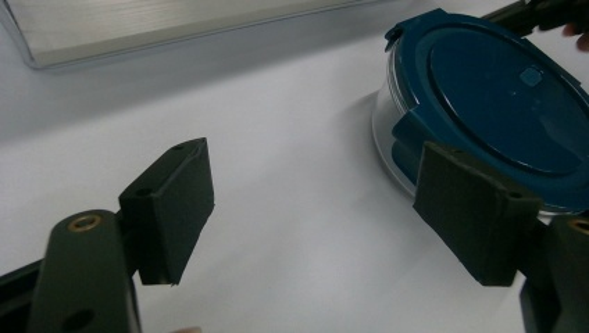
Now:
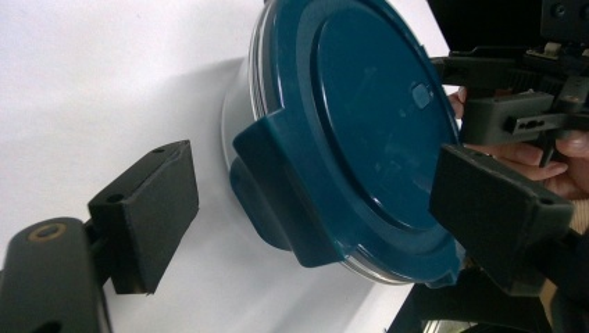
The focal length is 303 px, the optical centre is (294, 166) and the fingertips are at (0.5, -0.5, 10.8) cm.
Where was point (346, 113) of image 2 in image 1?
[465, 103]
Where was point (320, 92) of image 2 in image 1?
[441, 94]
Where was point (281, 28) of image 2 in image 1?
[405, 62]
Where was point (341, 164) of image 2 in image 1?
[470, 135]
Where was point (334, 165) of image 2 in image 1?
[465, 136]
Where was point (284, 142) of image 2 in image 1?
[425, 122]
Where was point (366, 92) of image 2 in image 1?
[479, 86]
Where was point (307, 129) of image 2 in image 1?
[438, 116]
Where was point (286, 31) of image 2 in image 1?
[409, 63]
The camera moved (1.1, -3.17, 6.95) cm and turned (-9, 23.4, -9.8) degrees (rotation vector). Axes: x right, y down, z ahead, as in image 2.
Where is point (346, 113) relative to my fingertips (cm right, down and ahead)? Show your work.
Match in image 1: (465, 103)
Lens distortion: small
Corrected for the turn = (465, 103) rotated by (9, -23.4, 9.8) degrees = (340, 81)
Disparity in y = 81 - 113 = -32 px
Pixels from centre = 81 - 166 = -85 px
Depth = (focal length * move down - pixels from centre * move ahead) / disparity = (303 * (-3.17) - (-85) * 6.95) / (-32) = (-960.51 - (-590.75)) / (-32) = -369.76 / (-32) = 11.6 cm
Right of the camera = (x - centre x) * depth / focal length = (346 - 294) * 11.6 / 303 = 2.0 cm
Down from the camera = (y - centre y) * depth / focal length = (113 - 166) * 11.6 / 303 = -2.0 cm
Offset = (right, down, depth) - fingertips = (2.0, -2.0, 11.6) - (0.5, -0.5, 10.8) = (1.5, -1.5, 0.8) cm
Between the fingers? maybe
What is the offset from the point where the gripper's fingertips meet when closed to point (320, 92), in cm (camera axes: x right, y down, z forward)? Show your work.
Match in image 1: (441, 94)
Lens distortion: small
Corrected for the turn = (441, 94) rotated by (9, -23.4, 9.8) degrees = (324, 67)
Disparity in y = 67 - 92 = -25 px
Pixels from centre = 67 - 166 = -99 px
Depth = (focal length * move down - pixels from centre * move ahead) / disparity = (303 * (-3.17) - (-99) * 6.95) / (-25) = (-960.51 - (-688.05)) / (-25) = -272.46 / (-25) = 10.9 cm
Right of the camera = (x - centre x) * depth / focal length = (320 - 294) * 10.9 / 303 = 0.9 cm
Down from the camera = (y - centre y) * depth / focal length = (92 - 166) * 10.9 / 303 = -2.7 cm
Offset = (right, down, depth) - fingertips = (0.9, -2.7, 10.9) - (0.5, -0.5, 10.8) = (0.4, -2.2, 0.1) cm
Between the fingers? no
